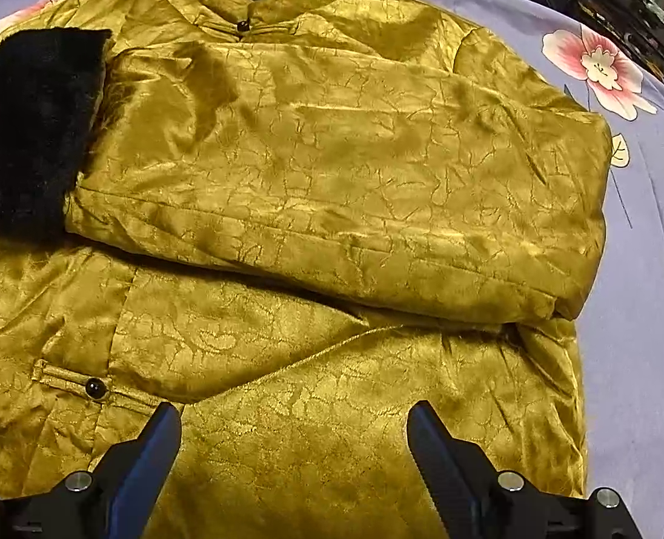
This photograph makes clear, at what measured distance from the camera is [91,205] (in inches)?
5.95

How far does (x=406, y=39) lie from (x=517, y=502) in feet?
0.929

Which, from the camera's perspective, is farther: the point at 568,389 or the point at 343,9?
the point at 343,9

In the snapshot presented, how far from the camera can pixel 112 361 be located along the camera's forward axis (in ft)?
0.489

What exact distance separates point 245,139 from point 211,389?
0.125 m

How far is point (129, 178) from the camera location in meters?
0.159

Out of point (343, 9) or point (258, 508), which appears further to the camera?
point (343, 9)

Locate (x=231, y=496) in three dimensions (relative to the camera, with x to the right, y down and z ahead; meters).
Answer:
(-0.042, 0.098, 0.135)

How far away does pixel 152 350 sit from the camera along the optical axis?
0.154 m

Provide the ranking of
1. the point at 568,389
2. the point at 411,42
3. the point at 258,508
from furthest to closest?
the point at 411,42 → the point at 568,389 → the point at 258,508

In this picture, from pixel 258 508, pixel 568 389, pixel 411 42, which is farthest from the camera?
pixel 411 42

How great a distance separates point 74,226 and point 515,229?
0.726ft

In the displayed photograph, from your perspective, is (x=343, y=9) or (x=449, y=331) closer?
(x=449, y=331)

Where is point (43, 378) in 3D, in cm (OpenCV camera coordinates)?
(-14.0, 5.1, 13.6)

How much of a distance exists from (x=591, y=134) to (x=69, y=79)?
1.031 ft

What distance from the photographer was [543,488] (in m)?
0.147

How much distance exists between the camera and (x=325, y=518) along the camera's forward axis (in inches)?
5.38

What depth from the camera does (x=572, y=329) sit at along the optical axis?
19.6cm

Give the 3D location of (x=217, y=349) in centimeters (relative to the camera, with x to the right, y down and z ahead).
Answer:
(-5.1, 3.5, 15.8)

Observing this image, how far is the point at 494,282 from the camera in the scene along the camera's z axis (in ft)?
0.512

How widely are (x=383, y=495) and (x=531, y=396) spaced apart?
91 mm

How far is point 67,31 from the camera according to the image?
163 millimetres

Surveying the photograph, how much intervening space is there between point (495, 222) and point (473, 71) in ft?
0.488
